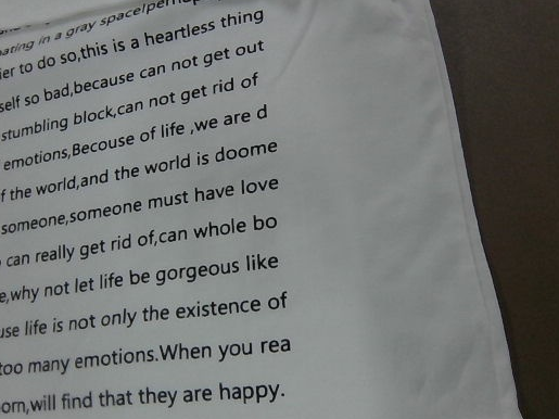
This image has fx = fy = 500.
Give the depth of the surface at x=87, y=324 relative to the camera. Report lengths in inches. 12.1 inches
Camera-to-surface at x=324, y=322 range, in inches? 10.5 inches
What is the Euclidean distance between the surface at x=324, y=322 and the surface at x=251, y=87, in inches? 5.8 inches
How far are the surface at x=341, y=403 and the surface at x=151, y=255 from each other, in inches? 5.4 inches
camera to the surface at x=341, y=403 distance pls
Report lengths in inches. 10.1 inches
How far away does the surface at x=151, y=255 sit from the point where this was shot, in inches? 12.0 inches
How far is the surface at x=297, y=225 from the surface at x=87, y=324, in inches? 5.6 inches
